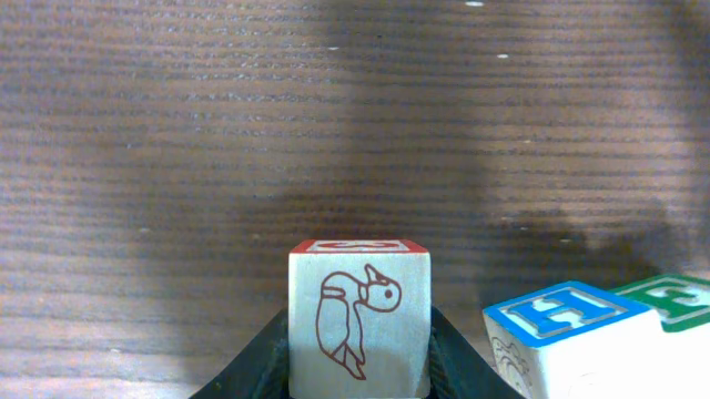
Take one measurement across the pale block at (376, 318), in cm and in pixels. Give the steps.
True size ≈ 3.0 cm
Edge pixels: (288, 320), (429, 318)
Apparent size = √((429 − 288)² + (320 − 318)²) = 141 px
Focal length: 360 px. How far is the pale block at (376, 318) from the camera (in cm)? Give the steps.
Distance from the camera = focal length × true size ÷ apparent size = 360 × 3.0 ÷ 141 = 7.7 cm
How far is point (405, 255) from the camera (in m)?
0.077
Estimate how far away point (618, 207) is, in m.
0.110
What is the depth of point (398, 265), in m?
0.077
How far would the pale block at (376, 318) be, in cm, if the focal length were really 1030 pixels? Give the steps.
Distance from the camera = focal length × true size ÷ apparent size = 1030 × 3.0 ÷ 141 = 21.9 cm
